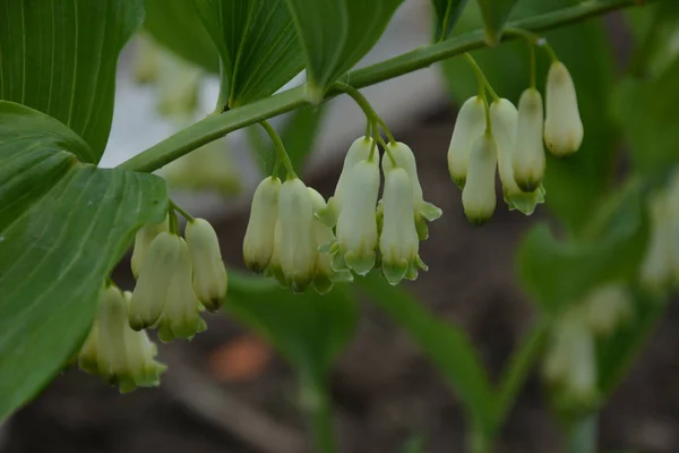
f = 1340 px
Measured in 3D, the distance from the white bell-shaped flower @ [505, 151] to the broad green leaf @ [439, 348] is 184 millimetres.
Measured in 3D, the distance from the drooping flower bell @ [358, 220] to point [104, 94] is 50 millimetres.
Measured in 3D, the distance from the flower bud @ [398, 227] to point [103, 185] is 51 millimetres.
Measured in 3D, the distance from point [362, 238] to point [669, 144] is 163 millimetres.
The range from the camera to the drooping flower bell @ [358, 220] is 227 millimetres.
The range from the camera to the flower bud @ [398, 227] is 227 millimetres.
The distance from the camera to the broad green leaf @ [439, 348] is 410 millimetres.
